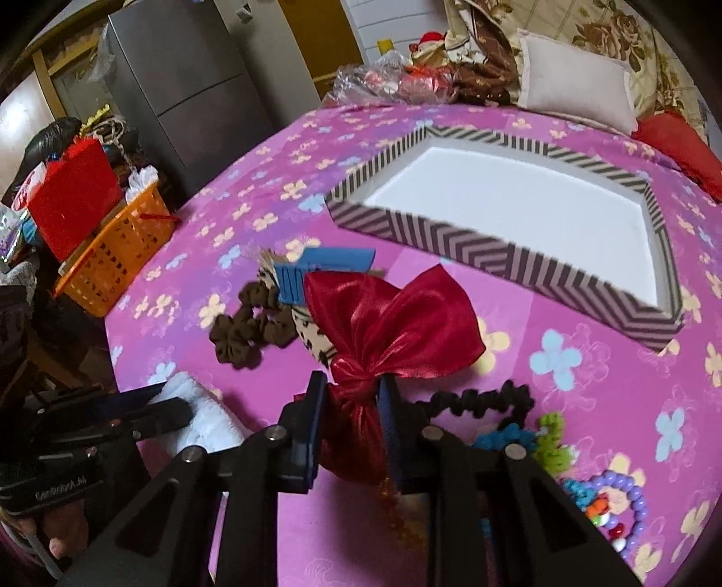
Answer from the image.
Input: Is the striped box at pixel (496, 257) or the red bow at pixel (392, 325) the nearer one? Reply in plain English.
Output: Checking the striped box at pixel (496, 257) against the red bow at pixel (392, 325), the one with less depth is the red bow.
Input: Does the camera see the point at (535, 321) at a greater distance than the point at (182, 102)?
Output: no
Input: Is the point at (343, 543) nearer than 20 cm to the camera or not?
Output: yes
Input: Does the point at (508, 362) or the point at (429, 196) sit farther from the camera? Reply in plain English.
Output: Of the point at (508, 362) and the point at (429, 196), the one with the larger depth is the point at (429, 196).
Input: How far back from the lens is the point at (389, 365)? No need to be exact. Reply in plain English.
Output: Along the camera's viewing axis, the point at (389, 365) is 11 cm out.
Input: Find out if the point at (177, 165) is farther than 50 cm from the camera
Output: yes
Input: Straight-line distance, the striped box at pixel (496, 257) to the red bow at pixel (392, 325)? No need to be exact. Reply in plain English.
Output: As the crow flies, the striped box at pixel (496, 257) to the red bow at pixel (392, 325) is 11 cm.
